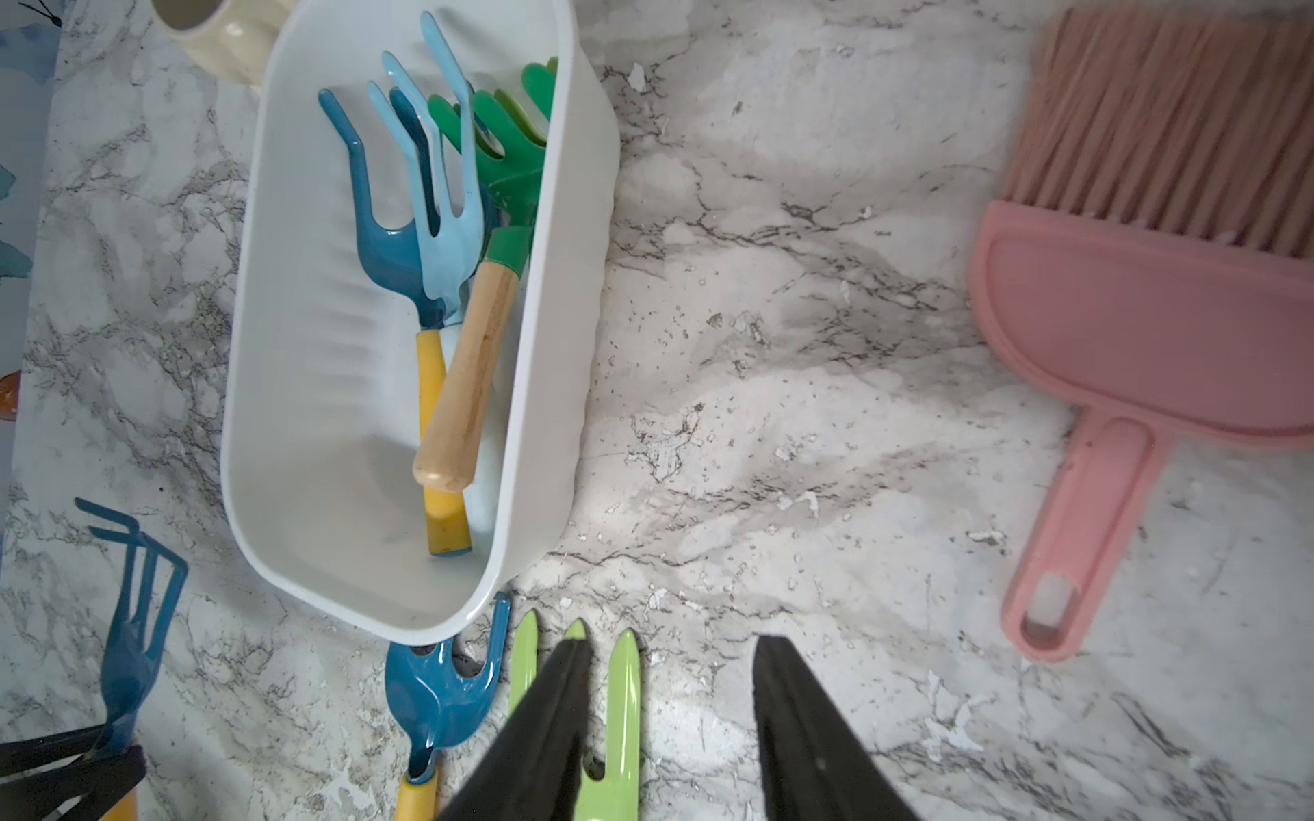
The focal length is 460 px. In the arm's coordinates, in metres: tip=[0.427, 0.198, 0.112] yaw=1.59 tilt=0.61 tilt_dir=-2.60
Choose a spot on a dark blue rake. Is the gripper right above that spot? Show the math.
Dark blue rake: at (388, 249)
Where the gripper would land: (744, 551)
Error right in the picture ≈ -0.164 m
Error up in the picture ≈ 0.128 m
Picture right, in the arm's axes = (cos(yaw), sin(yaw)) = (cos(1.59), sin(1.59)) = (-0.019, 1.000)
Picture up, in the arm's axes = (-sin(yaw), cos(yaw)) = (-1.000, -0.019)
Move = error right × picture right + error up × picture up = -0.164 × (-0.019, 1.000) + 0.128 × (-1.000, -0.019) = (-0.125, -0.166) m
Goal = tip + move = (0.427, 0.198) + (-0.125, -0.166) = (0.302, 0.032) m
Length of the move = √((-0.125)² + (-0.166)²) = 0.208 m
Lined up (within 0.02 m)? 0.208 ≥ 0.02, so no
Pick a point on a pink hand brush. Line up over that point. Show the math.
Pink hand brush: at (1138, 319)
Where the gripper would land: (744, 551)
Error right in the picture ≈ 0.128 m
Error up in the picture ≈ 0.081 m
Picture right, in the arm's axes = (cos(yaw), sin(yaw)) = (cos(1.59), sin(1.59)) = (-0.019, 1.000)
Picture up, in the arm's axes = (-sin(yaw), cos(yaw)) = (-1.000, -0.019)
Move = error right × picture right + error up × picture up = 0.128 × (-0.019, 1.000) + 0.081 × (-1.000, -0.019) = (-0.083, 0.126) m
Goal = tip + move = (0.427, 0.198) + (-0.083, 0.126) = (0.344, 0.324) m
Length of the move = √((-0.083)² + 0.126²) = 0.151 m
Lined up already (within 0.02 m)? 0.151 ≥ 0.02, so no
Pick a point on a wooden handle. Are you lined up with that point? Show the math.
Wooden handle: at (473, 362)
Where the gripper would land: (744, 551)
Error right in the picture ≈ -0.097 m
Error up in the picture ≈ 0.072 m
Picture right, in the arm's axes = (cos(yaw), sin(yaw)) = (cos(1.59), sin(1.59)) = (-0.019, 1.000)
Picture up, in the arm's axes = (-sin(yaw), cos(yaw)) = (-1.000, -0.019)
Move = error right × picture right + error up × picture up = -0.097 × (-0.019, 1.000) + 0.072 × (-1.000, -0.019) = (-0.070, -0.098) m
Goal = tip + move = (0.427, 0.198) + (-0.070, -0.098) = (0.357, 0.100) m
Length of the move = √((-0.070)² + (-0.098)²) = 0.120 m
Lined up (within 0.02 m)? 0.120 ≥ 0.02, so no
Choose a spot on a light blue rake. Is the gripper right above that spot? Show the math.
Light blue rake: at (448, 235)
Where the gripper would land: (744, 551)
Error right in the picture ≈ -0.125 m
Error up in the picture ≈ 0.128 m
Picture right, in the arm's axes = (cos(yaw), sin(yaw)) = (cos(1.59), sin(1.59)) = (-0.019, 1.000)
Picture up, in the arm's axes = (-sin(yaw), cos(yaw)) = (-1.000, -0.019)
Move = error right × picture right + error up × picture up = -0.125 × (-0.019, 1.000) + 0.128 × (-1.000, -0.019) = (-0.126, -0.127) m
Goal = tip + move = (0.427, 0.198) + (-0.126, -0.127) = (0.301, 0.071) m
Length of the move = √((-0.126)² + (-0.127)²) = 0.179 m
Lined up (within 0.02 m)? 0.179 ≥ 0.02, so no
